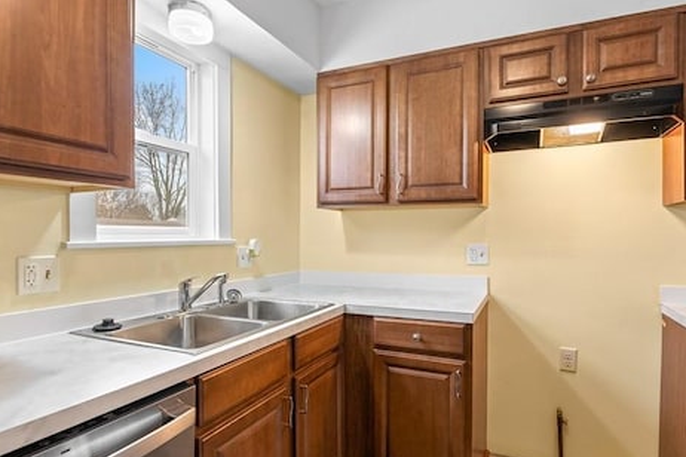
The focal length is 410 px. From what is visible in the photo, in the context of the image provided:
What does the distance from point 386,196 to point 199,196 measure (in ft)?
3.17

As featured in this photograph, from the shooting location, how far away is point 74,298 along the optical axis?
146 centimetres

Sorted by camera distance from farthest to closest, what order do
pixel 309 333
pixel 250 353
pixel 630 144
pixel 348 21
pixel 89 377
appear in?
1. pixel 348 21
2. pixel 630 144
3. pixel 309 333
4. pixel 250 353
5. pixel 89 377

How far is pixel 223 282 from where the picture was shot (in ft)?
6.05

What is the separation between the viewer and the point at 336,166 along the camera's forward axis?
2318 millimetres

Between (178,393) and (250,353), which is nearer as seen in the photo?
(178,393)

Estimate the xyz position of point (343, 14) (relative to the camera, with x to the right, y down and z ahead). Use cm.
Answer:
(1, -121, 235)

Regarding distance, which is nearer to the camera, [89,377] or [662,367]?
[89,377]

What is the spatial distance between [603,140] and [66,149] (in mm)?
2183

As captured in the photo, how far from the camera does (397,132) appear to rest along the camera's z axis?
2.17 metres

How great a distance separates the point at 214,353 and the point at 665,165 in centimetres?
211

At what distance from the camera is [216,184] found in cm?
214

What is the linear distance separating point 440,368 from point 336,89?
1568mm

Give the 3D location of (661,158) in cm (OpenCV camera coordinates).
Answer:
(152, -33, 192)

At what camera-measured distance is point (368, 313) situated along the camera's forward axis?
187cm

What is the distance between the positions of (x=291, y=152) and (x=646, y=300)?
2131mm

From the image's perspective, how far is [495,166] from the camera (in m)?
2.24

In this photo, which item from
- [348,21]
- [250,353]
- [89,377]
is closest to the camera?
[89,377]

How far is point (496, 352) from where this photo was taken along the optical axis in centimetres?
224

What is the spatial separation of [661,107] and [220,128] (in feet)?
6.51

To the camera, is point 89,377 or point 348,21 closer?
point 89,377

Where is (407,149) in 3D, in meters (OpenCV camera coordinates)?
(0.34, -0.41, 2.14)

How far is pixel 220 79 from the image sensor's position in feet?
7.05
